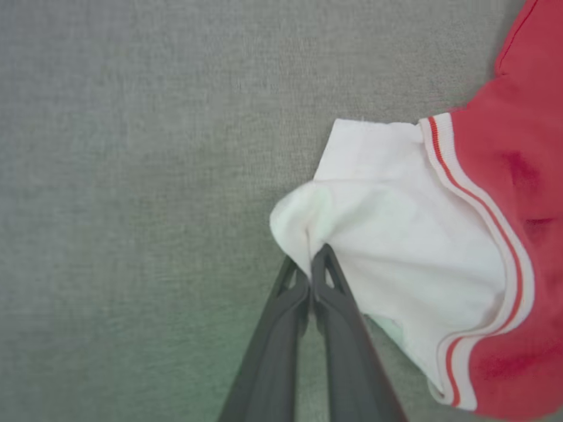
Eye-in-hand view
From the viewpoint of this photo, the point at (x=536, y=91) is 0.15 metres away.
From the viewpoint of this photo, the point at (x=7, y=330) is 0.13 metres away.
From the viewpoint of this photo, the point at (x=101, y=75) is 0.16 metres away.
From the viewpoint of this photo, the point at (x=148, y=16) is 0.17 metres away.
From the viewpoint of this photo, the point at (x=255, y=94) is 0.16 metres away.
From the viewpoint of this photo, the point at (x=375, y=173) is 0.14 metres away.
